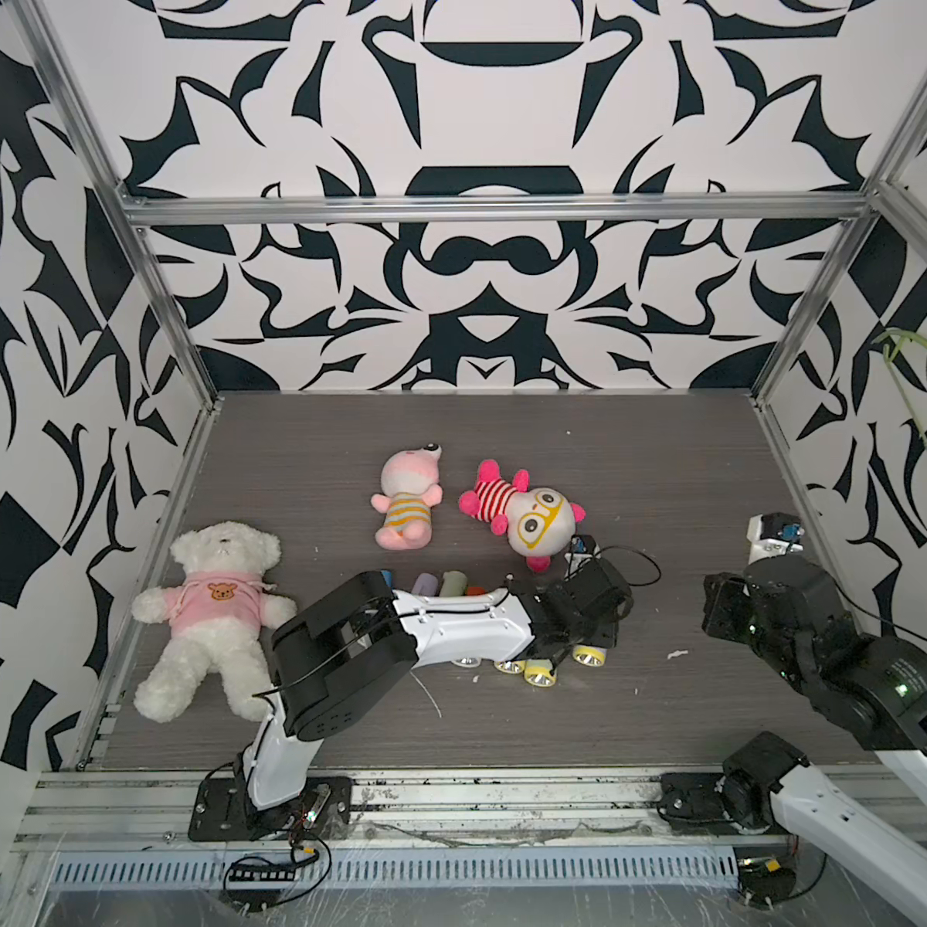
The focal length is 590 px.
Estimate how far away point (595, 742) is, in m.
0.81
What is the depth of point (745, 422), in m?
1.22
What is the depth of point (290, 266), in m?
1.04
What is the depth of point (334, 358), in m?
1.20
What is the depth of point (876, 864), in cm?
54.8
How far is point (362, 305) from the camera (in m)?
1.10
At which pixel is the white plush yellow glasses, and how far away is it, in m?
(538, 523), 0.943 m
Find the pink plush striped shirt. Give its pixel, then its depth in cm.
(410, 477), 100.6 cm
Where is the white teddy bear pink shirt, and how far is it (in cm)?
(217, 615), 83.9 cm
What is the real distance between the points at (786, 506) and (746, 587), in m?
0.65
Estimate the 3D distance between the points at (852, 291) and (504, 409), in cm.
64.8
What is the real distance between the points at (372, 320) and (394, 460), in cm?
28.1
